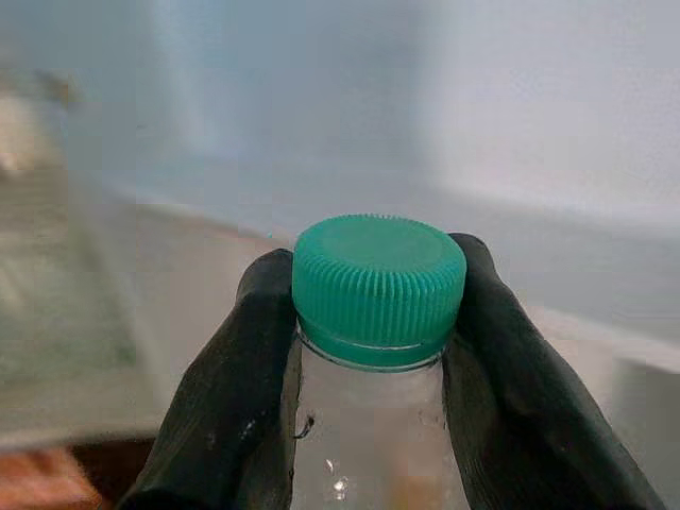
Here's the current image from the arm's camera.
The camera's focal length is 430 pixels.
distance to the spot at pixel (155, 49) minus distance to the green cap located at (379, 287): 14.2 centimetres.
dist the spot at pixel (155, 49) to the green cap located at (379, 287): 19.9 centimetres.
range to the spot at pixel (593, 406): 6.0 centimetres.
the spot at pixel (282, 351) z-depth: 6.4 centimetres.
